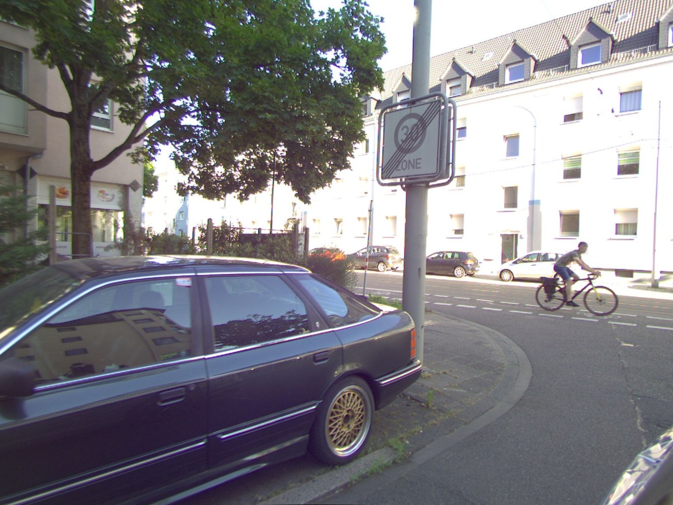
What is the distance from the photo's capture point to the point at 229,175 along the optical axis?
1149 centimetres

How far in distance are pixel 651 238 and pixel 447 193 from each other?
36.0 feet

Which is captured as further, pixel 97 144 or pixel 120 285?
pixel 97 144

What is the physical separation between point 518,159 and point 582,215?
4642 millimetres

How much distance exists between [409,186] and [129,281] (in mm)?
28731

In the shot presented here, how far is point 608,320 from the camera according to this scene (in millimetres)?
9282

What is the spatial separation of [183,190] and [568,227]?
25.7 metres

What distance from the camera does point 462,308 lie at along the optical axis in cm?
1077

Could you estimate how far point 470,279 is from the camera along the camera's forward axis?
67.4 feet

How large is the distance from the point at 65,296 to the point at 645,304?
1459 cm

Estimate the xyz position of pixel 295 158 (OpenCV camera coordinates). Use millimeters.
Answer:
(-787, -1712, 7899)

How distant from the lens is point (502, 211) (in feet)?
85.1

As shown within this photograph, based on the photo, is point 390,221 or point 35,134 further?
point 390,221

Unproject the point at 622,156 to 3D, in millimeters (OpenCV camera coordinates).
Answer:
(14848, -4829, 22461)

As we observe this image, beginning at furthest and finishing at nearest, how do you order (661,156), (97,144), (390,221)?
1. (390,221)
2. (661,156)
3. (97,144)

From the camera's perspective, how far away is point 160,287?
224cm

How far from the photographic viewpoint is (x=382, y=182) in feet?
17.4

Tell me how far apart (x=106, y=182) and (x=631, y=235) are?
78.7 feet

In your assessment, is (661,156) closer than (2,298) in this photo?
No

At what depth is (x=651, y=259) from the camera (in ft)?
70.1

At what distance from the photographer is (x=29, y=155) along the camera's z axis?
37.3 ft

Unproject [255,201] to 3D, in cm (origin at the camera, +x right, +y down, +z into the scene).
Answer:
(-838, -507, 4259)

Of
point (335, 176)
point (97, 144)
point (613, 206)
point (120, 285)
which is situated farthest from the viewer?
point (613, 206)
